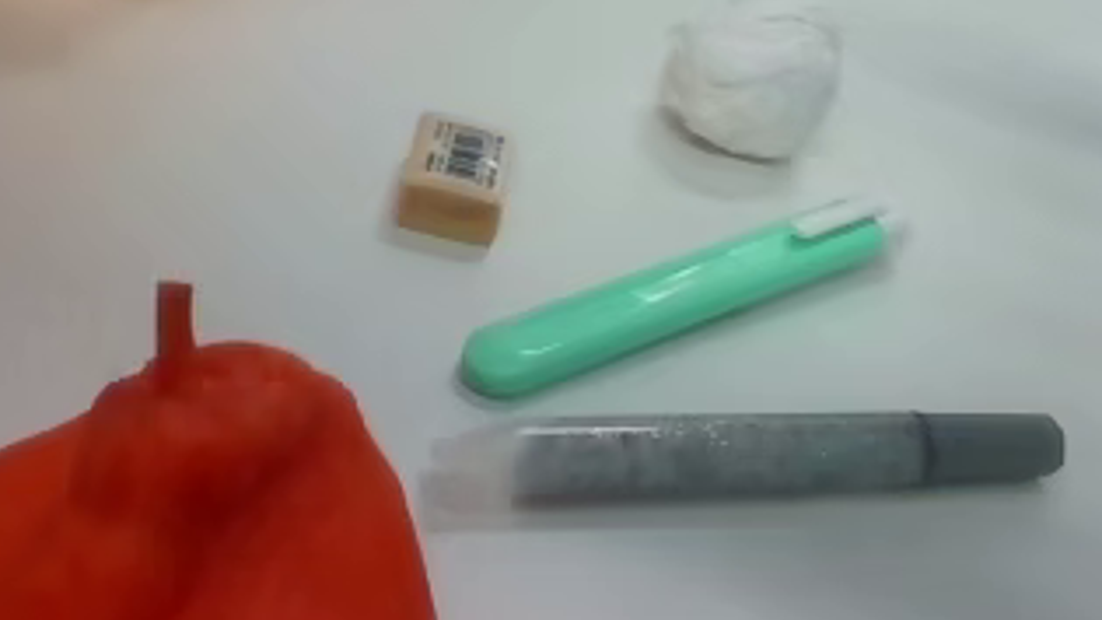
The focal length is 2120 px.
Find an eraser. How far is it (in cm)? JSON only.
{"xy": [453, 173], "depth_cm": 45.6}
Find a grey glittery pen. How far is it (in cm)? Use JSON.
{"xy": [571, 460], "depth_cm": 39.1}
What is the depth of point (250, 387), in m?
0.293
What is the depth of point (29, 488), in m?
0.289
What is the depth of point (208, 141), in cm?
46.8
